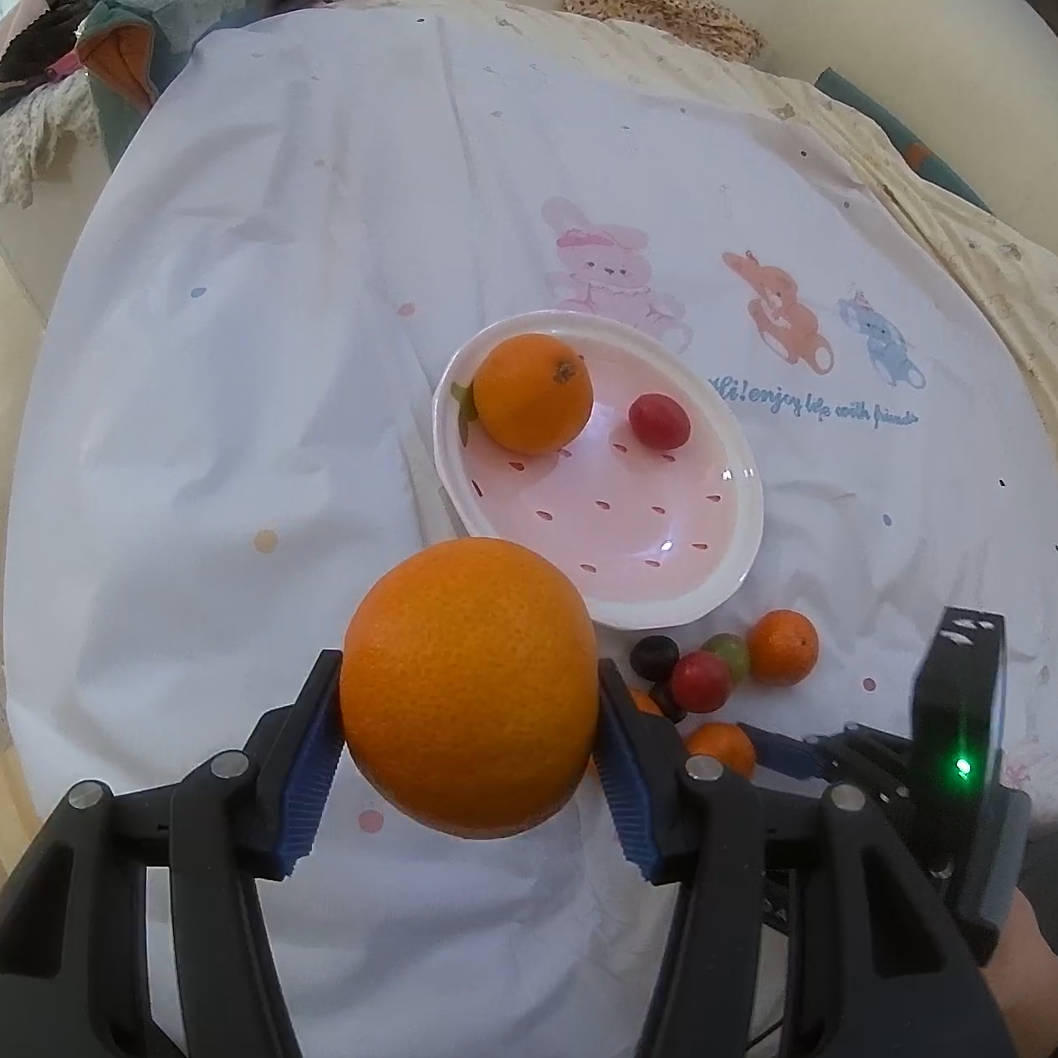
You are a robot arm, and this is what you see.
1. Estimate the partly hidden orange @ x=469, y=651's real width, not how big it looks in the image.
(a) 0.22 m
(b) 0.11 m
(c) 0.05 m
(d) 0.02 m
c
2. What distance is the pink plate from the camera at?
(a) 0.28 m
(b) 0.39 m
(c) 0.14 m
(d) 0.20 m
a
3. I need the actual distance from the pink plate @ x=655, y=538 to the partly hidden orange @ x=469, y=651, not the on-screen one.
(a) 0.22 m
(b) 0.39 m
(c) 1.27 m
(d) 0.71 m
a
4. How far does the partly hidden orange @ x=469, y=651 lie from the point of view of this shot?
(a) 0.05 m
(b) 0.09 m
b
